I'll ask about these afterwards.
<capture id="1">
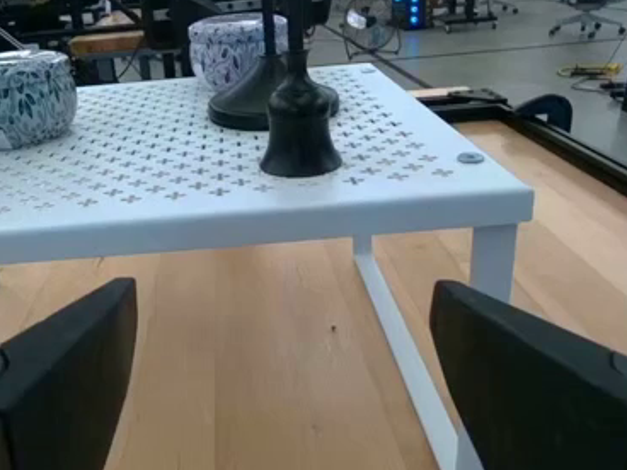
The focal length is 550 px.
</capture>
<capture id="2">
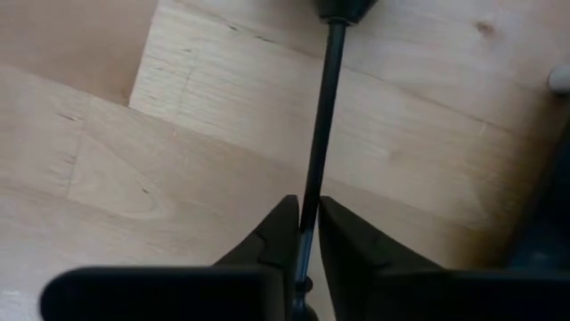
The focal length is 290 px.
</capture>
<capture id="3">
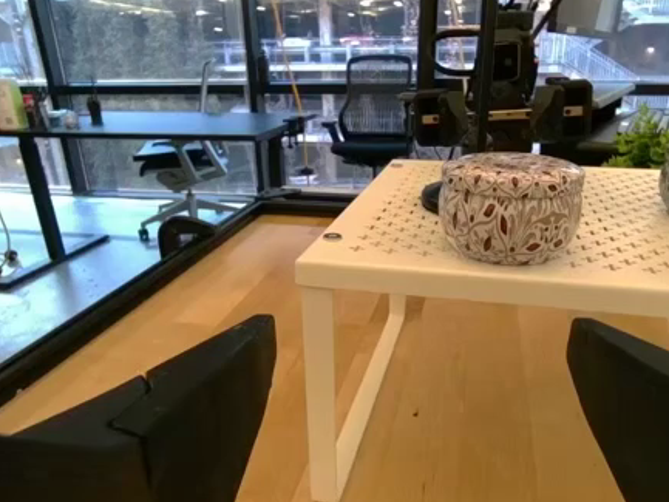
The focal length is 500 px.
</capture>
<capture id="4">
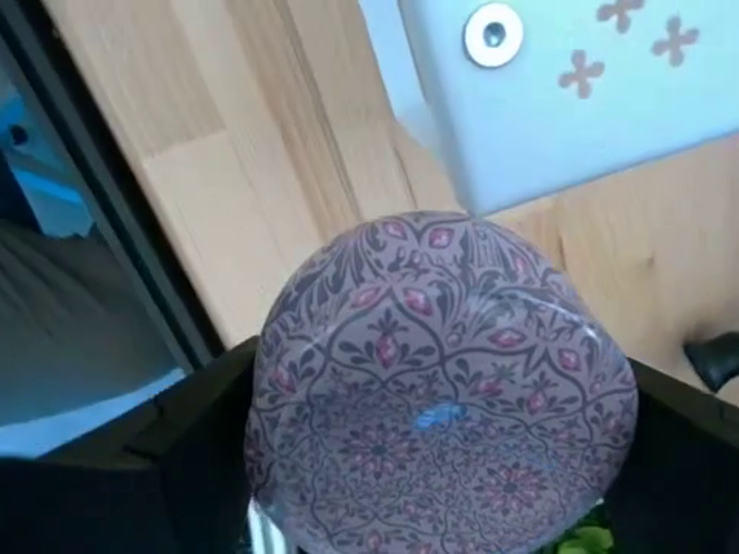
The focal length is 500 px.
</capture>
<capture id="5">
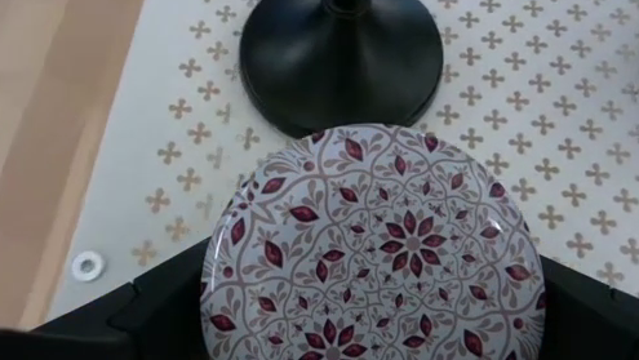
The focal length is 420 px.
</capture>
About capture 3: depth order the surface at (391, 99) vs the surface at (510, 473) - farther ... surface at (391, 99)
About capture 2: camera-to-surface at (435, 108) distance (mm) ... 123
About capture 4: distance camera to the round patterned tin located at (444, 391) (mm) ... 75
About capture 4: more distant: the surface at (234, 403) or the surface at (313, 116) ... surface at (313, 116)
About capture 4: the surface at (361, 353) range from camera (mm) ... 73
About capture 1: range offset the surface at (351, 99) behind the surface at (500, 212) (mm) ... 111
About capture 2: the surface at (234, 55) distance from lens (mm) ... 118
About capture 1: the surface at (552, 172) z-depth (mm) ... 598
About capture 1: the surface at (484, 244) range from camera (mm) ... 200
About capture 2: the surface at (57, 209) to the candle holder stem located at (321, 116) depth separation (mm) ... 27
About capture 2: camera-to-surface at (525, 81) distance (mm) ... 124
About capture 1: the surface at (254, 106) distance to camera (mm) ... 260
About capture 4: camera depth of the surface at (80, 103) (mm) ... 221
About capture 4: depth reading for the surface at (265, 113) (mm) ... 226
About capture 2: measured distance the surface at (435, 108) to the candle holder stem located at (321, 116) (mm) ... 58
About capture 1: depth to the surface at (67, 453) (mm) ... 72
